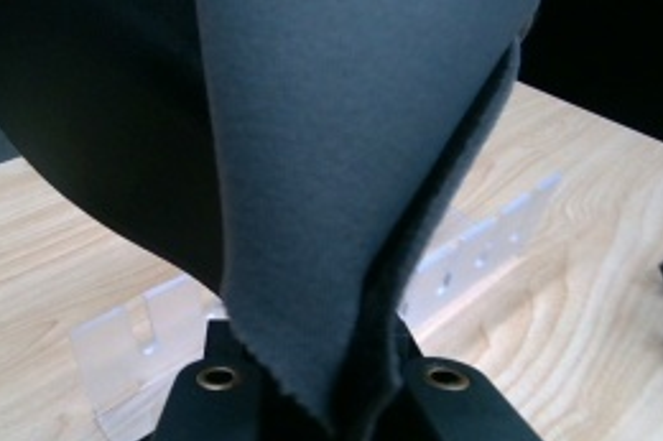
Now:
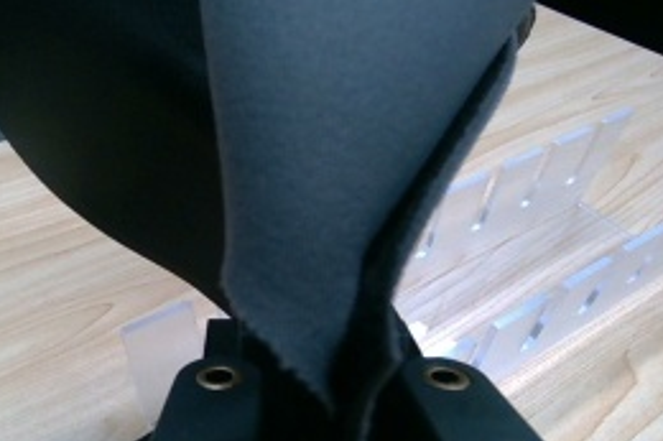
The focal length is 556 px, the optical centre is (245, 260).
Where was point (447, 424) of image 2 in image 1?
on the gripper
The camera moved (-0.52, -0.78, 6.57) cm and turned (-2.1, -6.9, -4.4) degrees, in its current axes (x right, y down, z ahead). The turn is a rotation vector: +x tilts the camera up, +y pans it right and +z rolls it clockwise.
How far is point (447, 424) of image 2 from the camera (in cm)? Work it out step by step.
Match in image 1: it moves with the camera, so can't triangulate
Depth by eye: about 6.7 cm
